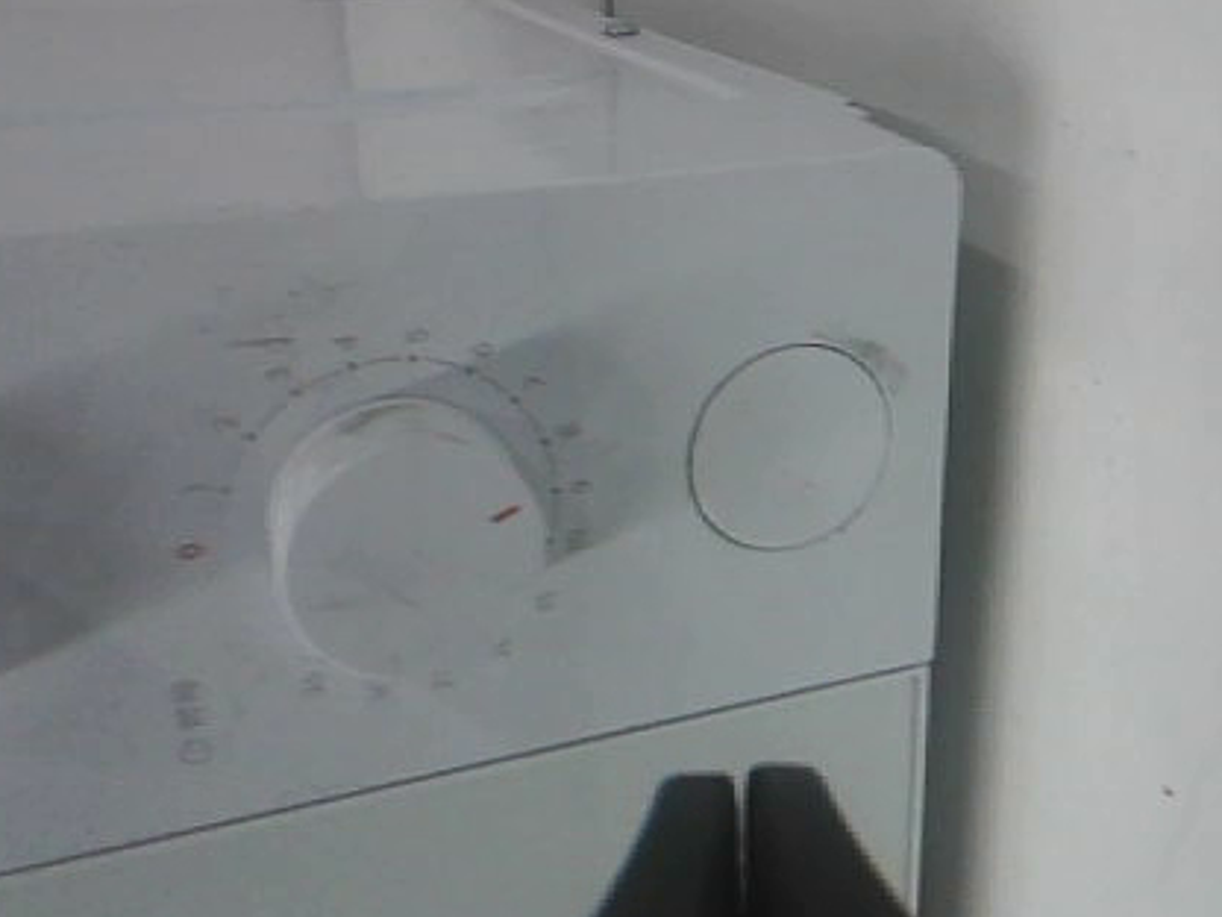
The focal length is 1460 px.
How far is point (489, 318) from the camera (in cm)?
20.9
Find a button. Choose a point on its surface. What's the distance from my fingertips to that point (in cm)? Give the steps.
Where the fingertips would meet: at (713, 877), depth: about 12.0 cm
Button: at (791, 448), depth: about 23.4 cm
Forward = object depth - fingertip depth = 23.4 - 12.0 = 11.4 cm
Right of the fingertips: about 1.3 cm
Down from the fingertips: about -3.9 cm
Straight-line distance = sqrt(forward^2 + right^2 + down^2) = sqrt(11.4^2 + 1.3^2 + (-3.9)^2) = 12.1 cm
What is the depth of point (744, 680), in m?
0.249
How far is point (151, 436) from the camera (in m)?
0.199
